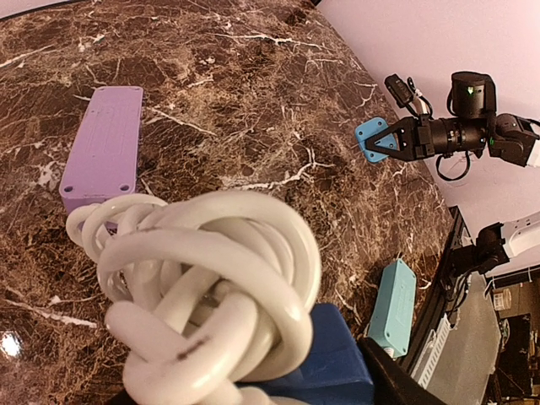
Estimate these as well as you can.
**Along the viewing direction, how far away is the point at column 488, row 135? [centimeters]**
33.6 centimeters.

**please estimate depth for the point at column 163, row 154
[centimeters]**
28.8 centimeters.

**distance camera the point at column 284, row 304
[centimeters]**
5.8 centimeters.

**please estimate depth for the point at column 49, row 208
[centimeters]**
20.9 centimeters.

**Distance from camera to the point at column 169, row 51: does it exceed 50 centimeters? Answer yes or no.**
No.

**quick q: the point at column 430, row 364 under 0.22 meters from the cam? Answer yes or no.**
No.

